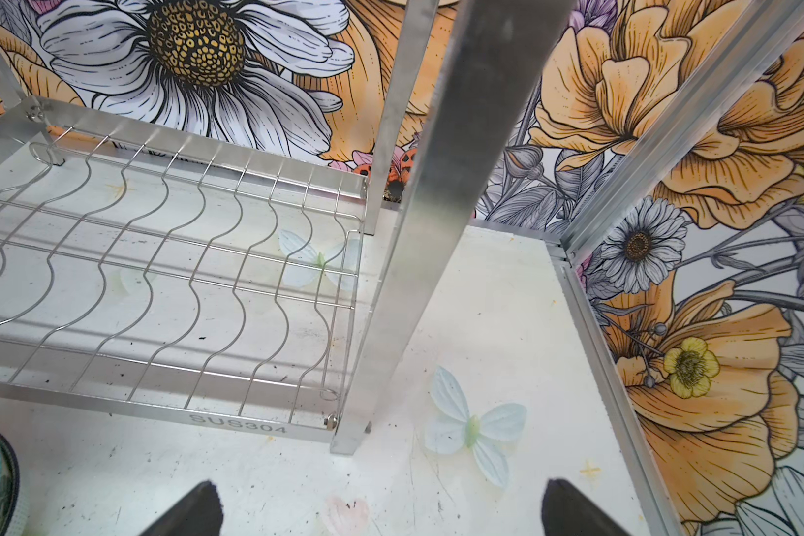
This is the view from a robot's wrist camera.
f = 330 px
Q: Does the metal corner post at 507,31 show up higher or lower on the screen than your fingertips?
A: higher
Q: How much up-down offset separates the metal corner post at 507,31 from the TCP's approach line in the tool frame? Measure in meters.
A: up: 0.104 meters
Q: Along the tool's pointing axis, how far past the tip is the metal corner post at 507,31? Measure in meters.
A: 0.019 meters
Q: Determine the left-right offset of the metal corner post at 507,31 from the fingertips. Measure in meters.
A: right: 0.026 meters
